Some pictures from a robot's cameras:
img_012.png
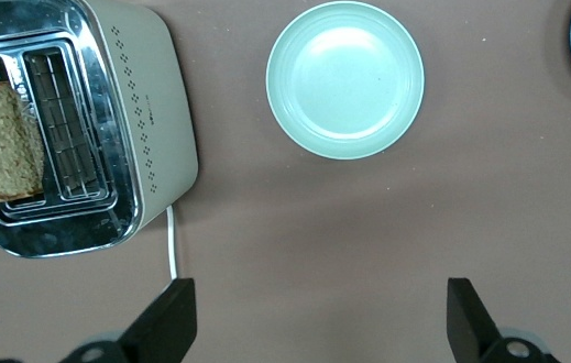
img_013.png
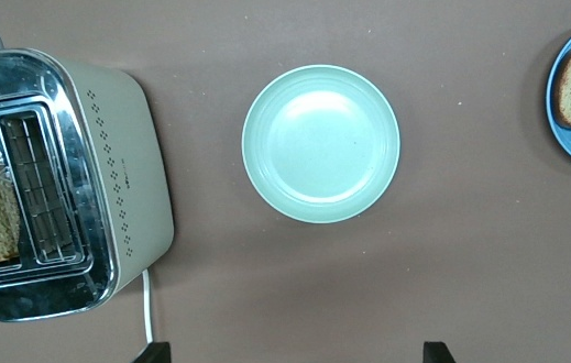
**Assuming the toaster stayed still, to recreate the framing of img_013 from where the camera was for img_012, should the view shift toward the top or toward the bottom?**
Toward the top

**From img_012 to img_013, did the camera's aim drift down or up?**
Up

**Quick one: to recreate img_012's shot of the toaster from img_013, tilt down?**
Yes

